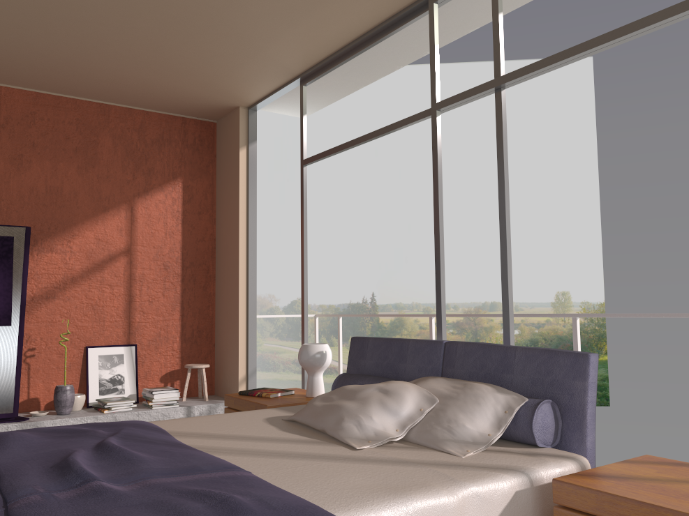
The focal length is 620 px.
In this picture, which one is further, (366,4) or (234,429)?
(366,4)

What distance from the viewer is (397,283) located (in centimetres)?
2273

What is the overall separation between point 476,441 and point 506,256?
1.32m

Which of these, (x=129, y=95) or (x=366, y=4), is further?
(x=129, y=95)

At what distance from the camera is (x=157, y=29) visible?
14.6 feet

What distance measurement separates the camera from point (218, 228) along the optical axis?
255 inches

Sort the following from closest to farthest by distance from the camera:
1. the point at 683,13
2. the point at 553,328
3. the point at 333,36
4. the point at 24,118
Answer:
the point at 683,13, the point at 333,36, the point at 24,118, the point at 553,328

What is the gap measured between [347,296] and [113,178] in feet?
56.4

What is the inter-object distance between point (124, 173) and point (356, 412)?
14.0ft

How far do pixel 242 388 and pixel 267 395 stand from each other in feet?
6.70

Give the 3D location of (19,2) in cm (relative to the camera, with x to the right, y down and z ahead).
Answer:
(-213, -168, 405)

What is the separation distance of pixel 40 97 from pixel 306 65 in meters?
2.52

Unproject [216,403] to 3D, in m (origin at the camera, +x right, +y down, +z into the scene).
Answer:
(-1.20, 1.36, 5.79)

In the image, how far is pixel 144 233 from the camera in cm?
610

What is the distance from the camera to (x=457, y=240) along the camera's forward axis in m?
22.7

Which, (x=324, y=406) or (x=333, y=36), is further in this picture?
(x=333, y=36)

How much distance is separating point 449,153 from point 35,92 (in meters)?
18.7

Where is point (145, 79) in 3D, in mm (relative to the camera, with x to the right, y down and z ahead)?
(-1738, -1564, 5403)

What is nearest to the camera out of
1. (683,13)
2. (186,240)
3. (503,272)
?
(683,13)

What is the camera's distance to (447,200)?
74.9ft

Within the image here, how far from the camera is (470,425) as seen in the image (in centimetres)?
248

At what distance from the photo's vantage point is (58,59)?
4.97m

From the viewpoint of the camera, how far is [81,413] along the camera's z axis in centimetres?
528
